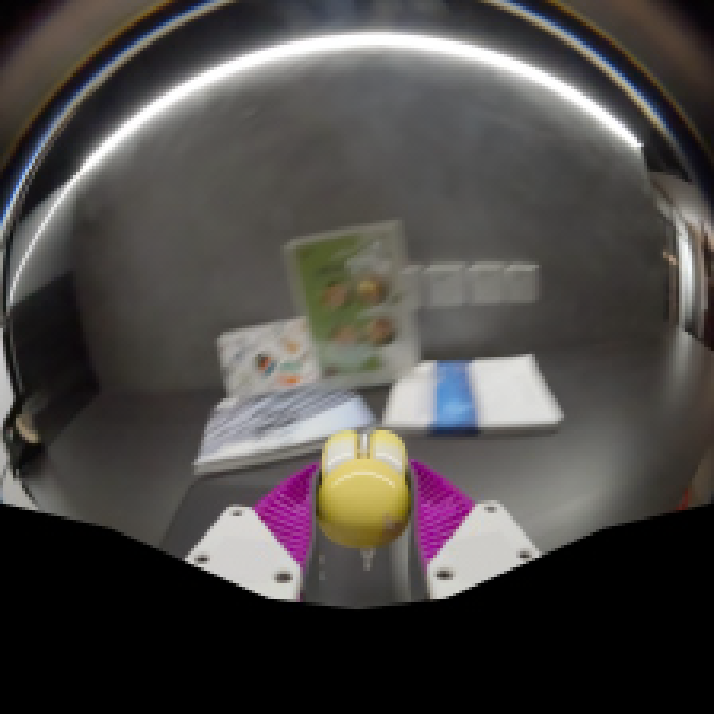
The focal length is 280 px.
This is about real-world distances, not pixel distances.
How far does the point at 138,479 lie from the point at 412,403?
0.523 m

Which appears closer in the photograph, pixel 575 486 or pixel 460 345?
pixel 575 486

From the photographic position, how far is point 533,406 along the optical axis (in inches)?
15.82

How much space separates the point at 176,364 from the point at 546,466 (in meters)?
0.850

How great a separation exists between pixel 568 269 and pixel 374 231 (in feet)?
1.770

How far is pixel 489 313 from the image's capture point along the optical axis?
0.603 metres

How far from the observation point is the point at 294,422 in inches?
18.81

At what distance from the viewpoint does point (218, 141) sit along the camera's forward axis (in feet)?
1.474

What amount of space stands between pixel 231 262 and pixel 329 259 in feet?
0.817

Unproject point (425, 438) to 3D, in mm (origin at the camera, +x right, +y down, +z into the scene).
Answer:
(107, 129, 416)

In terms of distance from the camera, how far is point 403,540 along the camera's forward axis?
0.832 feet

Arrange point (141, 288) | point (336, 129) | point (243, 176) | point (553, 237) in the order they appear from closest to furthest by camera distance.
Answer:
point (336, 129) < point (243, 176) < point (553, 237) < point (141, 288)

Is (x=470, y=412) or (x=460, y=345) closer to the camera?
(x=470, y=412)

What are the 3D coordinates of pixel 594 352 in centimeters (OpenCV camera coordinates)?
(68.9, -1.1, 58.4)

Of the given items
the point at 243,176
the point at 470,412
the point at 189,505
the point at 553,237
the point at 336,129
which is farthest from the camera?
the point at 553,237

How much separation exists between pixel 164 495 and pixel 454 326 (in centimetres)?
67.2

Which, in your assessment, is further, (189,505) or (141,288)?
(141,288)

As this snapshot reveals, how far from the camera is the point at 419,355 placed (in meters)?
0.640

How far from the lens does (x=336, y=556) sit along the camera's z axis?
0.238m

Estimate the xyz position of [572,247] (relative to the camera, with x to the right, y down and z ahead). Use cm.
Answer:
(57.4, -29.2, 53.0)

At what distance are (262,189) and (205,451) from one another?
53.8cm

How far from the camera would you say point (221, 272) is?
1.871 feet

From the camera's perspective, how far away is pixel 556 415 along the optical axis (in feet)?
1.199
